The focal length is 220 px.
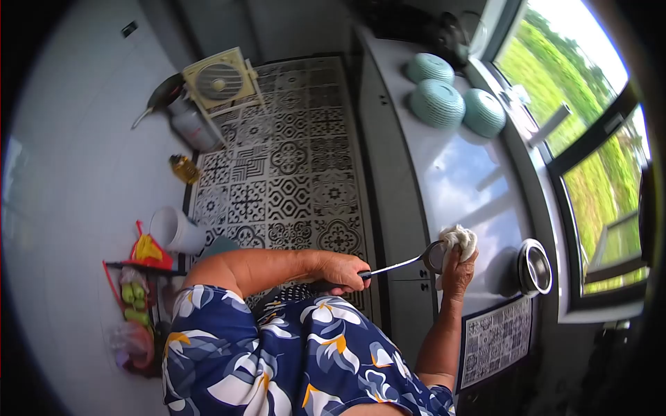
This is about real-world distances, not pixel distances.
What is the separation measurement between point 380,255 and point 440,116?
94.0 centimetres

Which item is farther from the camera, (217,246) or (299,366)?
(217,246)

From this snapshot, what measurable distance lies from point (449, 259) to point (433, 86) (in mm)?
685

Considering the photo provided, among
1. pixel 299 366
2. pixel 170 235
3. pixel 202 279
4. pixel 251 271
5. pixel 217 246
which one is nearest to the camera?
pixel 299 366

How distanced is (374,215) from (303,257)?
115.1cm

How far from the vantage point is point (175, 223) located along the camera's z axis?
1.083 metres

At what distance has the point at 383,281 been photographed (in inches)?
50.20

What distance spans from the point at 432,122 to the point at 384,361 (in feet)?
2.749

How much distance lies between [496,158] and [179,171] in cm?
215.7

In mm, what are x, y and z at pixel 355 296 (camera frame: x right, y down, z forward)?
(169, 531, 1278)

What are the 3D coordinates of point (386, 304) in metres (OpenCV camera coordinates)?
(0.373, 0.584, 1.247)

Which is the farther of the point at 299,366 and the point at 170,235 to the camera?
the point at 170,235

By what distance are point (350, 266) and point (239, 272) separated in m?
0.191

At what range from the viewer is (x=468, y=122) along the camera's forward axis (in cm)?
73.1

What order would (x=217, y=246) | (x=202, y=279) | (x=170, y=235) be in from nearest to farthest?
(x=202, y=279) < (x=170, y=235) < (x=217, y=246)

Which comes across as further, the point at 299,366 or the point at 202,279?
the point at 202,279

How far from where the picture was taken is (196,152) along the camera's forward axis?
1745mm

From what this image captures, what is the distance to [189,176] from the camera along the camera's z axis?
4.988 ft

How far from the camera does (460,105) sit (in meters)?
0.652

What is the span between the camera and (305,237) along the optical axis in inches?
56.87

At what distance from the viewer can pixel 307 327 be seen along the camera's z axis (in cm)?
24.3

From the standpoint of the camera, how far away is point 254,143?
1.692 m

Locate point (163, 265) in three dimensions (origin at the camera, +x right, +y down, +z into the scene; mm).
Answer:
(-939, 297, 921)
